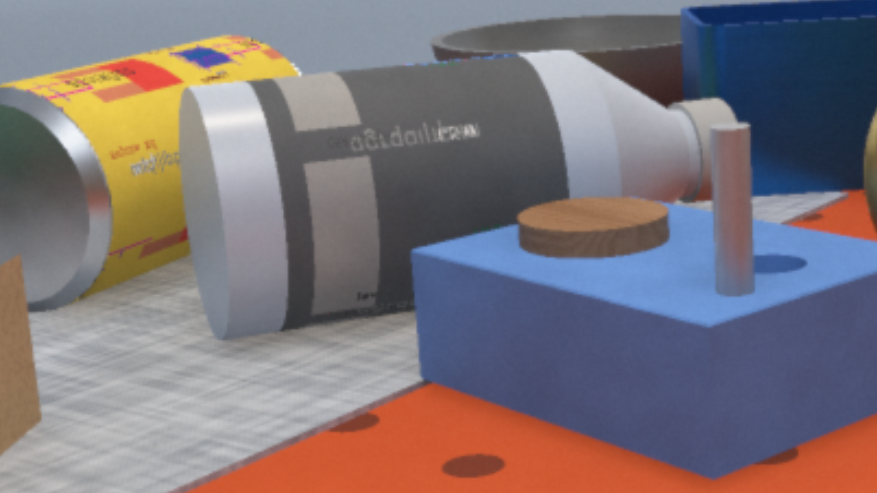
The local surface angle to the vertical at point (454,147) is 27 deg.
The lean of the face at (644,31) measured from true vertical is 21 deg.
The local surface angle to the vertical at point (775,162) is 0 deg.
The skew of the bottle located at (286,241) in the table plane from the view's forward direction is 74 deg.
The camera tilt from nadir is 77 deg.
